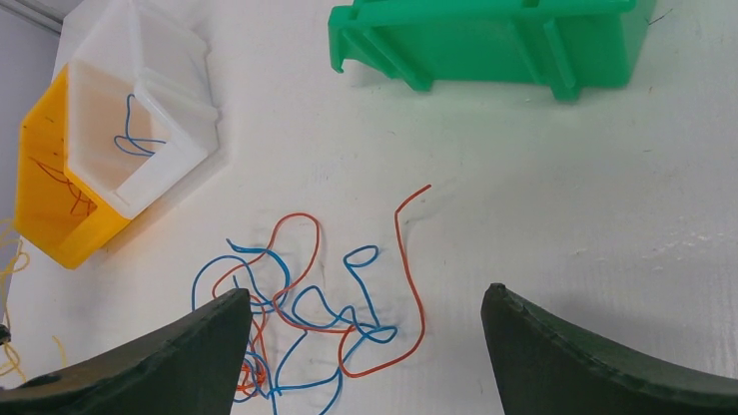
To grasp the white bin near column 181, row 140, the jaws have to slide left.
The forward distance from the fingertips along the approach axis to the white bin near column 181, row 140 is 20.8 cm.
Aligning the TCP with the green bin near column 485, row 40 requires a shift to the right.
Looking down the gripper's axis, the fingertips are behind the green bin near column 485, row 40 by 11.9 cm.
